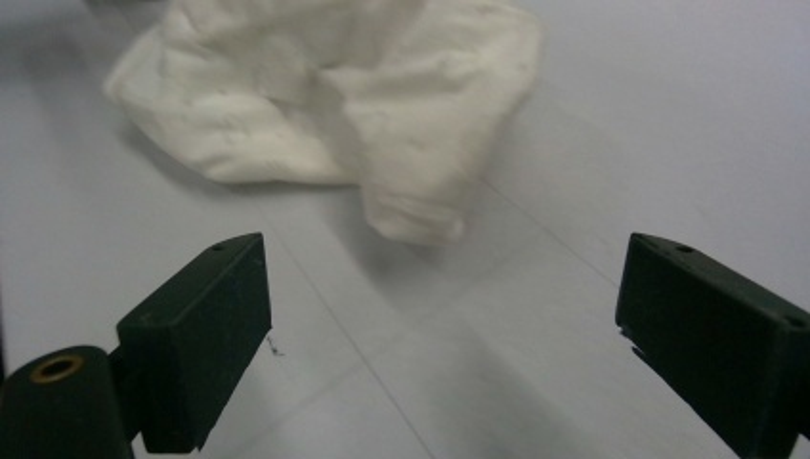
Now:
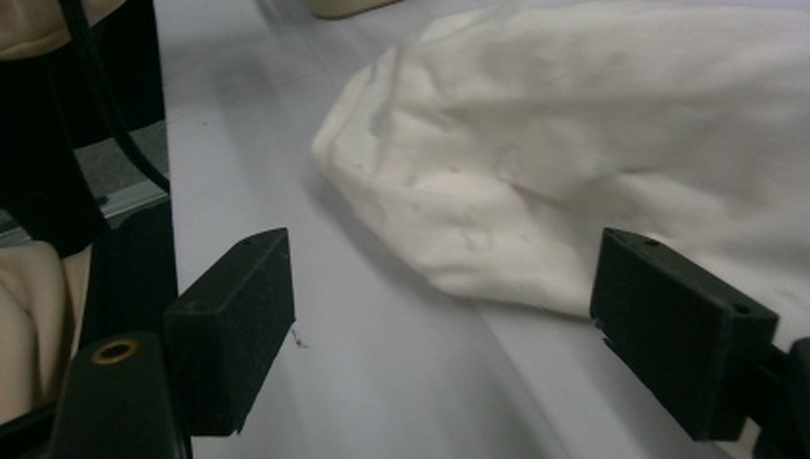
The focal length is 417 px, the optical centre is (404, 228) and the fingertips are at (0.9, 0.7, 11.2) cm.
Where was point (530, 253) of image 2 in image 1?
[283, 145]
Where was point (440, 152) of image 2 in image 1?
[207, 78]
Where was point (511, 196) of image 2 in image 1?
[268, 106]
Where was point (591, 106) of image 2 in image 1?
[288, 20]
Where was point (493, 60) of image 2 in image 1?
out of view
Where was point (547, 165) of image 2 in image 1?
[282, 75]
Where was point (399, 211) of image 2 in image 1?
[175, 126]
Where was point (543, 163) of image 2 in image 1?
[279, 74]
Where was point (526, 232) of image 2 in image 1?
[281, 131]
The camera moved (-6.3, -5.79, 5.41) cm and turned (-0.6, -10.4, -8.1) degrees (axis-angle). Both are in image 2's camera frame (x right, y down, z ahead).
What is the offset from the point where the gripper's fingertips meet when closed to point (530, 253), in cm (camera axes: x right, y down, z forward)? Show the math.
In image 1: (283, 145)
Lens distortion: small
Corrected for the turn = (283, 145) rotated by (0.6, 10.4, 8.1) degrees = (374, 133)
Shift in x = 374 - 530 = -156 px
Pixels from centre = 374 - 404 = -30 px
Depth = (focal length · move right - pixels from centre · move ahead) / shift = (417 · (-6.3) - (-30) · 5.41) / (-156) = (-2627.1 - (-162.3)) / (-156) = -2464.8 / (-156) = 15.8 cm
Right of the camera = (x - centre x) · depth / focal length = (530 - 404) · 15.8 / 417 = 4.8 cm
Down from the camera = (y - centre y) · depth / focal length = (253 - 228) · 15.8 / 417 = 0.9 cm
Offset = (right, down, depth) - fingertips = (4.8, 0.9, 15.8) - (0.9, 0.7, 11.2) = (3.9, 0.2, 4.6) cm
Between the fingers? no
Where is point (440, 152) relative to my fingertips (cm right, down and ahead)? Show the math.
In image 1: (207, 78)
Lens distortion: small
Corrected for the turn = (207, 78) rotated by (0.6, 10.4, 8.1) degrees = (314, 63)
Shift in x = 314 - 440 = -126 px
Pixels from centre = 314 - 404 = -90 px
Depth = (focal length · move right - pixels from centre · move ahead) / shift = (417 · (-6.3) - (-90) · 5.41) / (-126) = (-2627.1 - (-486.9)) / (-126) = -2140.2 / (-126) = 17.0 cm
Right of the camera = (x - centre x) · depth / focal length = (440 - 404) · 17.0 / 417 = 1.5 cm
Down from the camera = (y - centre y) · depth / focal length = (152 - 228) · 17.0 / 417 = -3.1 cm
Offset = (right, down, depth) - fingertips = (1.5, -3.1, 17.0) - (0.9, 0.7, 11.2) = (0.6, -3.8, 5.8) cm
Between the fingers? no
